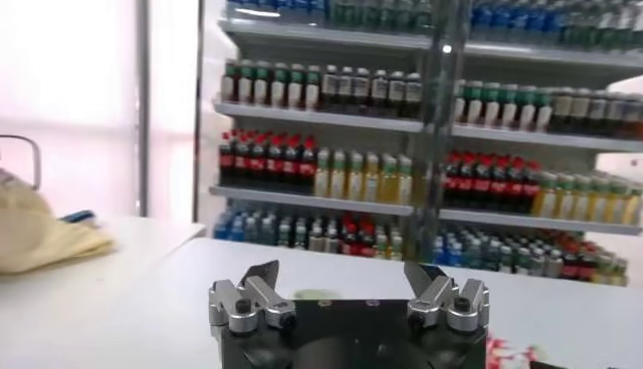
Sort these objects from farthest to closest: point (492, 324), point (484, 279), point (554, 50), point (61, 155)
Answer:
point (61, 155)
point (554, 50)
point (484, 279)
point (492, 324)

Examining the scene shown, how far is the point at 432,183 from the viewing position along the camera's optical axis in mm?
1324

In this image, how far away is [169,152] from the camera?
7.181 ft

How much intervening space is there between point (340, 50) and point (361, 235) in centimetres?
86.1

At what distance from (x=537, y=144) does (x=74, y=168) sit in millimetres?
2750

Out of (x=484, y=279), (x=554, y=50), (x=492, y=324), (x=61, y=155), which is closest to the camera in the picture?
(x=492, y=324)

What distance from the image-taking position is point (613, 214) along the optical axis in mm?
1412

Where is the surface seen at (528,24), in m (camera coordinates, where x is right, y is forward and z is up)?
(0.867, 1.373, 0.692)

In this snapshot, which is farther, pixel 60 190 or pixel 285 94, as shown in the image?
pixel 60 190

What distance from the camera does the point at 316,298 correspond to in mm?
484

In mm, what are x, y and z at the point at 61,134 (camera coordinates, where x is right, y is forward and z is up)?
(-1653, 2087, 350)

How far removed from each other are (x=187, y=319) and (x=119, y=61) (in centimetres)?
215.1

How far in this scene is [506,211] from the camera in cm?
144.3

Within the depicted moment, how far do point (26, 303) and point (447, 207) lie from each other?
4.483 feet

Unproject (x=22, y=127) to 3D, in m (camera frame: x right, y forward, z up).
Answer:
(-1.890, 2.076, 0.392)

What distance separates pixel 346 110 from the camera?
144.1 cm

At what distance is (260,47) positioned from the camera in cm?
162.8

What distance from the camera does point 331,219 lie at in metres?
1.64

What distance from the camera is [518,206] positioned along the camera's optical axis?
1.45m

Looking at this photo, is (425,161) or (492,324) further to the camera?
(425,161)

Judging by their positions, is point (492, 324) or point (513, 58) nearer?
point (492, 324)

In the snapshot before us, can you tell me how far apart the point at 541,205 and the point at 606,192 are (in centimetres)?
27.1

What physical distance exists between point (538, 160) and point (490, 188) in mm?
501
